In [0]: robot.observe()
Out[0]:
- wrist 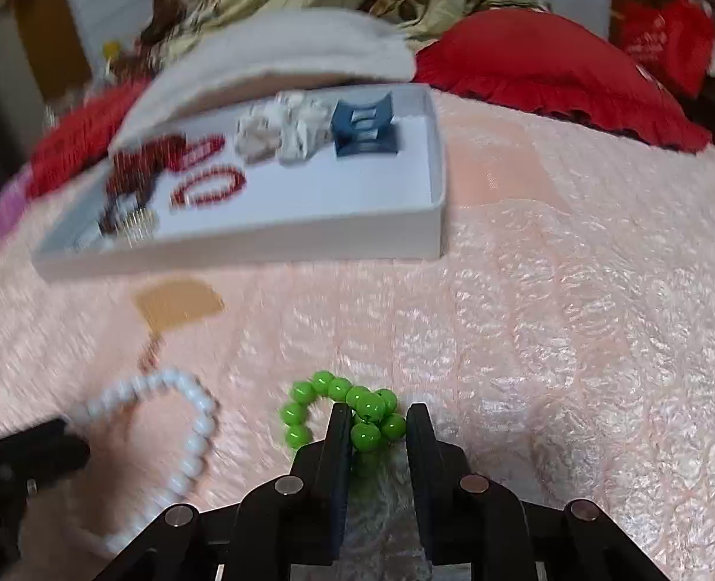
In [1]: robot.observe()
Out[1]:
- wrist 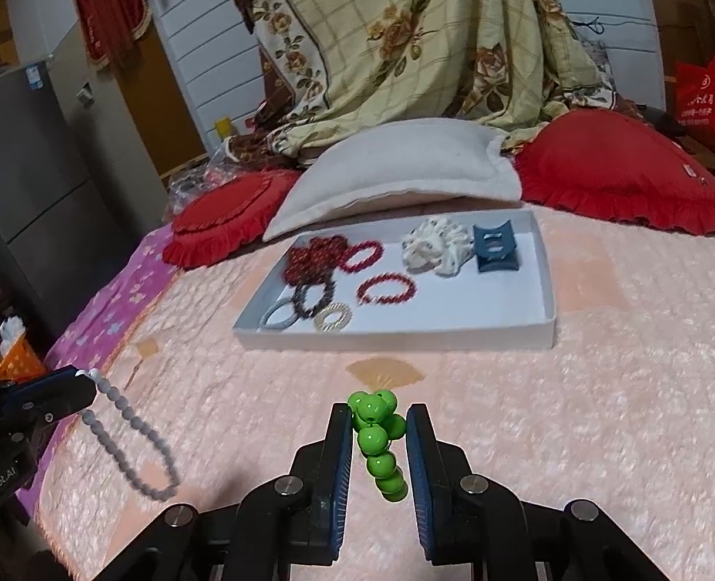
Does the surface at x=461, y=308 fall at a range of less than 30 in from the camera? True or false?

true

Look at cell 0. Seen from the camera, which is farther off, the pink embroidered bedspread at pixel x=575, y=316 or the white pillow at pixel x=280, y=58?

The white pillow is the more distant one.

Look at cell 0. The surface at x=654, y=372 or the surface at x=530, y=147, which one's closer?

The surface at x=654, y=372 is nearer.

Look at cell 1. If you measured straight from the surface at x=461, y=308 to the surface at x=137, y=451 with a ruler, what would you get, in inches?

Around 15.3 in.

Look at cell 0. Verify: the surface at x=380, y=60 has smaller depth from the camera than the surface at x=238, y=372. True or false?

false

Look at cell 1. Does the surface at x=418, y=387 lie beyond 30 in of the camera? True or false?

false

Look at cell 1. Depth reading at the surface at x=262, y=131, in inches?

I'd estimate 44.2 in.

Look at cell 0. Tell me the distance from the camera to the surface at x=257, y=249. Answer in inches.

Depth: 7.5 in.

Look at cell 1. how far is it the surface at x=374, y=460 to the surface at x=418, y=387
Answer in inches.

Estimated: 7.6 in.

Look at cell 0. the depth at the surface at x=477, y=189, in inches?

Depth: 8.7 in.

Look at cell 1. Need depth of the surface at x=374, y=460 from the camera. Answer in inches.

4.2 in.

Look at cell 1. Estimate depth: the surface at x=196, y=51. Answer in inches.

43.6 in, roughly.

